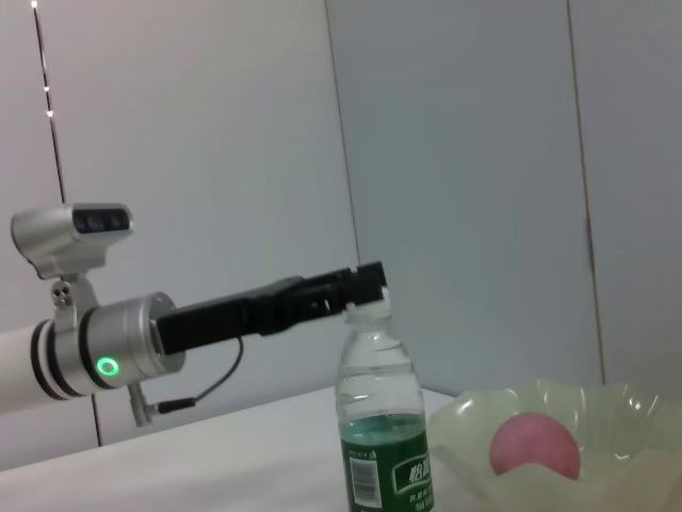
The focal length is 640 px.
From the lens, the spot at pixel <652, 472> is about 43 centimeters away.
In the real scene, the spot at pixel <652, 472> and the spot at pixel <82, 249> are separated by 42 centimeters, point to point.
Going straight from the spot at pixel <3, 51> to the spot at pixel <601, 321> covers 71 centimeters.
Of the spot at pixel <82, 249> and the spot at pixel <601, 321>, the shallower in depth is the spot at pixel <82, 249>.
